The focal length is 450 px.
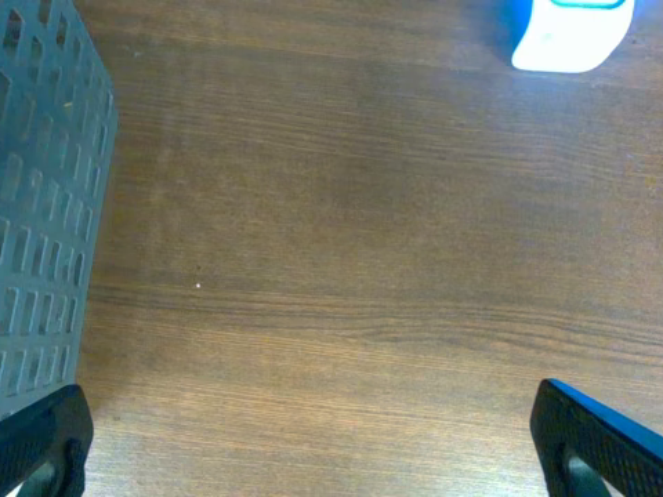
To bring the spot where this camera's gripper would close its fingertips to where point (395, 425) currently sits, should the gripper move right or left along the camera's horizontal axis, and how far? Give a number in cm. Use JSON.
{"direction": "right", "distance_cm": 6.0}

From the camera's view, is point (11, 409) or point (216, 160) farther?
point (216, 160)

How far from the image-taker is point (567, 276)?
0.425 metres

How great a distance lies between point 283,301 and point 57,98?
0.233 meters

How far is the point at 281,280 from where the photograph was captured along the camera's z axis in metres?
0.407

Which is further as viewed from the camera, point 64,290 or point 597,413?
point 64,290

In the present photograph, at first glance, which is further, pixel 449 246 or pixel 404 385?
pixel 449 246

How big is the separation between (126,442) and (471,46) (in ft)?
1.641

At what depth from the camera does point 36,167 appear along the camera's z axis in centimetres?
27.6

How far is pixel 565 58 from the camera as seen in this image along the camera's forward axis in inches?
17.51

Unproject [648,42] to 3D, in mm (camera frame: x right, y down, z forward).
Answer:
(332, -217, 479)

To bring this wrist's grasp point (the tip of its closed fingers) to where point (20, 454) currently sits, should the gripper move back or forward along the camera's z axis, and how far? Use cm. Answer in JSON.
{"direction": "back", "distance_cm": 2.4}

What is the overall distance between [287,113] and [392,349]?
0.246 metres

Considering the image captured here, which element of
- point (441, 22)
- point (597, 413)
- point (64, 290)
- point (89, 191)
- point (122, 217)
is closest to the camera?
point (597, 413)

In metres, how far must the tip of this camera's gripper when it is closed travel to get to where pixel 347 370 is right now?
0.310

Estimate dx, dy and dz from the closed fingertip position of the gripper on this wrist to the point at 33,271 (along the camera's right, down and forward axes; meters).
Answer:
(-0.194, -0.019, 0.195)

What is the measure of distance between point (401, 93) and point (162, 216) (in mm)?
262

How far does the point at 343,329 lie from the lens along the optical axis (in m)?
0.402

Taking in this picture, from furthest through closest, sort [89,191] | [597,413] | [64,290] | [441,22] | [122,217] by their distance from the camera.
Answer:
[441,22] > [122,217] > [89,191] > [64,290] > [597,413]

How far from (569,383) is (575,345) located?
0.034 metres

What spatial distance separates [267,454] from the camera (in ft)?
1.241

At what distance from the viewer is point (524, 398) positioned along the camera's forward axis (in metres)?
0.400

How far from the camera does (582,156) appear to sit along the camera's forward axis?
0.449 metres

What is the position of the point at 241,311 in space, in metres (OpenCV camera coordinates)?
(-0.081, 0.056, 0.399)

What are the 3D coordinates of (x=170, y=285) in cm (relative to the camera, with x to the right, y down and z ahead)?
(-14.6, 3.3, 40.0)

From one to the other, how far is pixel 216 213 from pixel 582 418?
0.373 metres

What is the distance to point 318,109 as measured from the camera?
1.450 feet
